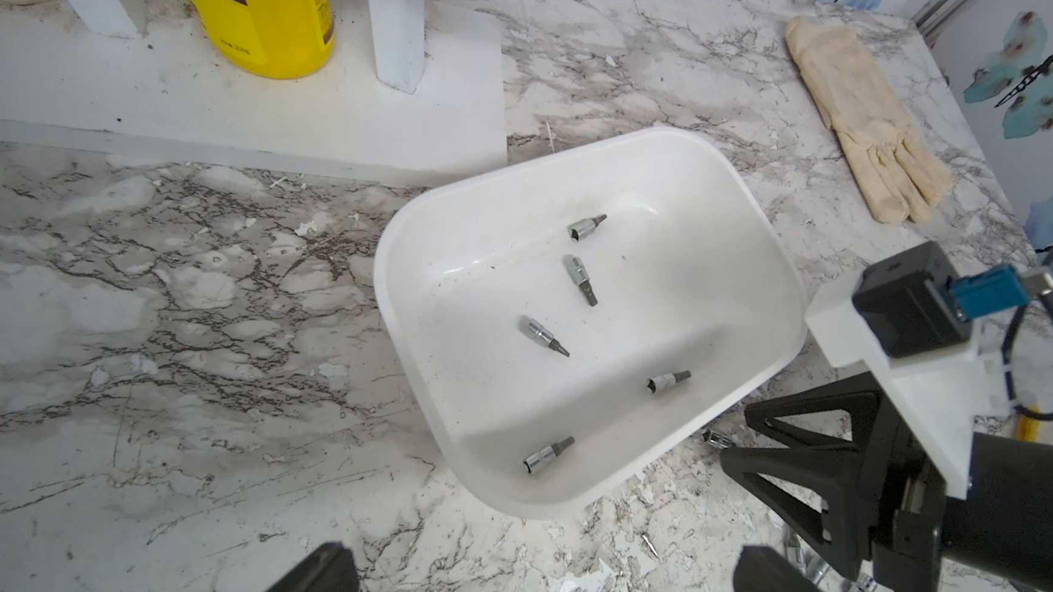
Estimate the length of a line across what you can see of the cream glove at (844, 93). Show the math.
Physical size ≈ 24.5 cm
Edge pixels: (795, 19), (927, 217)
Apparent size = √((927 − 795)² + (217 − 19)²) = 238 px
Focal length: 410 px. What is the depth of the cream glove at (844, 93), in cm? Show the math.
Depth = focal length × physical size / apparent size = 410 × 24.5 / 238 = 42.2 cm
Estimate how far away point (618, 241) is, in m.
0.314
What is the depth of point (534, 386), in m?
0.258
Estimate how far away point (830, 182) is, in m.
0.407
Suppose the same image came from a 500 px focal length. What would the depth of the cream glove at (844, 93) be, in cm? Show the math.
Depth = focal length × physical size / apparent size = 500 × 24.5 / 238 = 51.5 cm
